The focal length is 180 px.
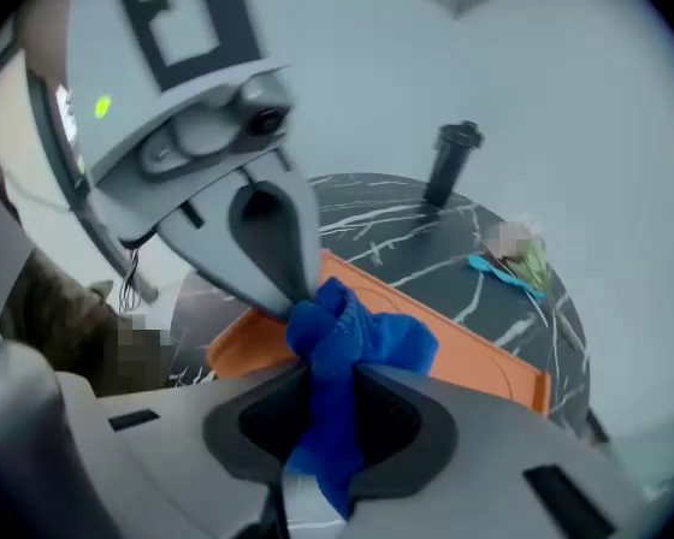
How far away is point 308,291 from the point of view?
0.124 m

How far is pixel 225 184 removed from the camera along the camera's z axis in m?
0.078

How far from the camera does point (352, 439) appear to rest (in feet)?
0.255

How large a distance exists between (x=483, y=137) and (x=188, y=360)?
66.3cm

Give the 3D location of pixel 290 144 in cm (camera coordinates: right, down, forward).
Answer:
(-19.0, -51.9, 66.2)

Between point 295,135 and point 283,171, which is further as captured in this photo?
point 295,135

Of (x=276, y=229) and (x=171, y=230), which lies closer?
(x=171, y=230)

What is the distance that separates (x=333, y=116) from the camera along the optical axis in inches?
24.82

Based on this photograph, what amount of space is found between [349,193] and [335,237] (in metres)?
0.192

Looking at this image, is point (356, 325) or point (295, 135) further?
point (295, 135)

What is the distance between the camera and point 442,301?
0.764 feet

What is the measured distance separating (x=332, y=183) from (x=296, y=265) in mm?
436

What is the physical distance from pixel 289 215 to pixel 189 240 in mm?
62

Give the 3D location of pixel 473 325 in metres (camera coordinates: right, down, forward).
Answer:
(0.186, 0.075, 0.207)

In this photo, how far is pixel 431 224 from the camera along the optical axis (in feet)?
1.207

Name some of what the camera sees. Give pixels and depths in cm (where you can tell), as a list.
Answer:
- box [479,344]
- cloth [359,331]: 10.9 cm

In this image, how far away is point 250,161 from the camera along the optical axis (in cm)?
8.7

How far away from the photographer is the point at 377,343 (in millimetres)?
115
